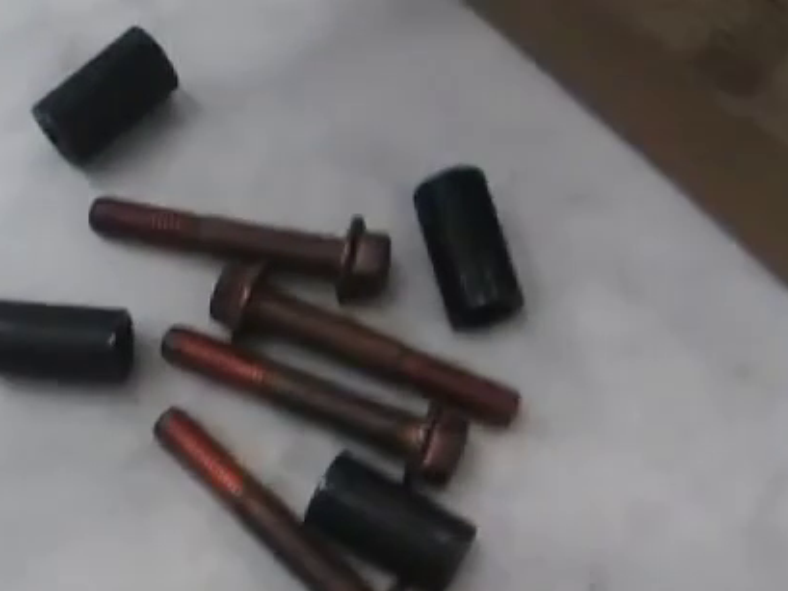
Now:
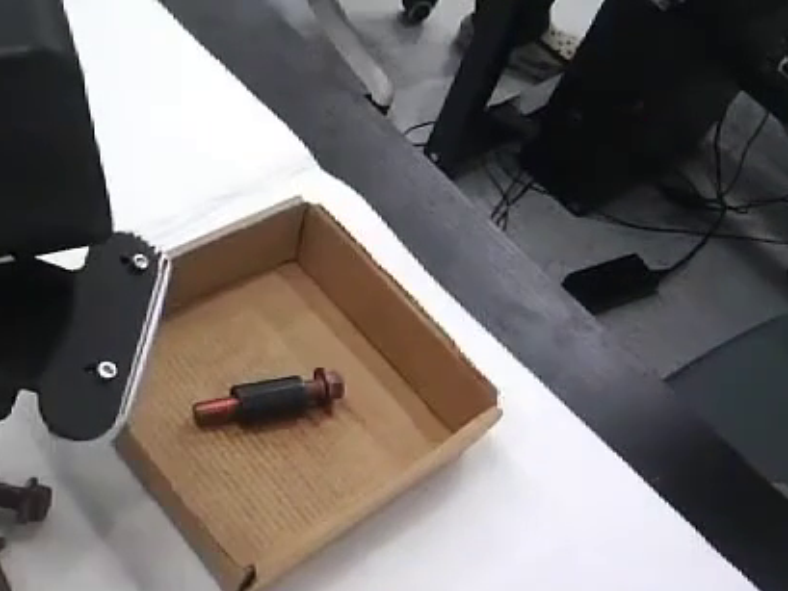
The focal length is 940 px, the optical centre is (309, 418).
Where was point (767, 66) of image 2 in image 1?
out of view
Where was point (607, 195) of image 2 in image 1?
out of view
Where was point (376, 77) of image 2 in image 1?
out of view
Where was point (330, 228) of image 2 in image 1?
out of view
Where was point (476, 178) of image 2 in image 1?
out of view
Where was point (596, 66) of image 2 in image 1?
out of view
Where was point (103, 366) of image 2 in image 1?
out of view
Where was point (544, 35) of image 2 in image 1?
out of view
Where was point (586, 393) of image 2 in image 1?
out of view
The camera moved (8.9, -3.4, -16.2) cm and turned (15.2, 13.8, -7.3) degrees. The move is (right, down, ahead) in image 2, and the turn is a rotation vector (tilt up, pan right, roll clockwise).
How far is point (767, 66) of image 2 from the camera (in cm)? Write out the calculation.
Same point in image 1: out of view, so can't triangulate
Depth by eye ≈ 178.3 cm
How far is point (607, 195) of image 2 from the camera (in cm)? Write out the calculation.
Same point in image 1: out of view, so can't triangulate
Depth by eye ≈ 171.5 cm
